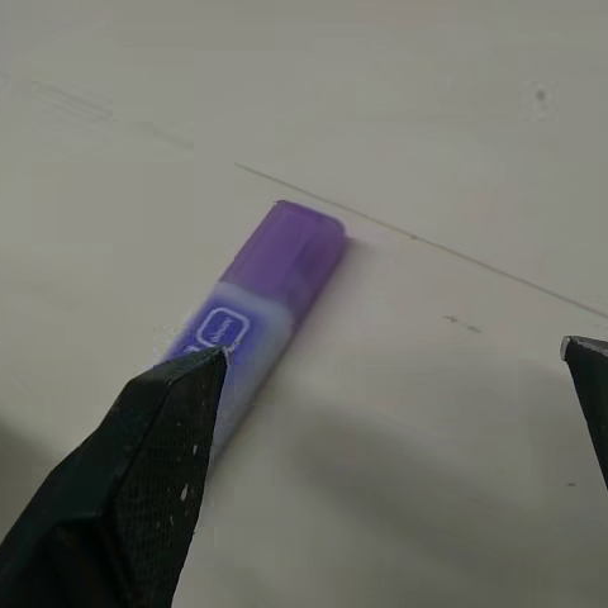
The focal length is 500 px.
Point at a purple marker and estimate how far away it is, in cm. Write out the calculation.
Pixel: (252, 310)
Edge pixels: (206, 299), (284, 347)
Apparent span = √((284 - 206)² + (347 - 299)²) = 92 px
Actual span ≈ 2.6 cm
Distance from the camera = focal length · actual span / apparent span = 500 · 2.6 / 92 = 14.1 cm
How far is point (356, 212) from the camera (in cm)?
17.2
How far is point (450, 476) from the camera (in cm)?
11.8
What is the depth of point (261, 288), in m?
0.14
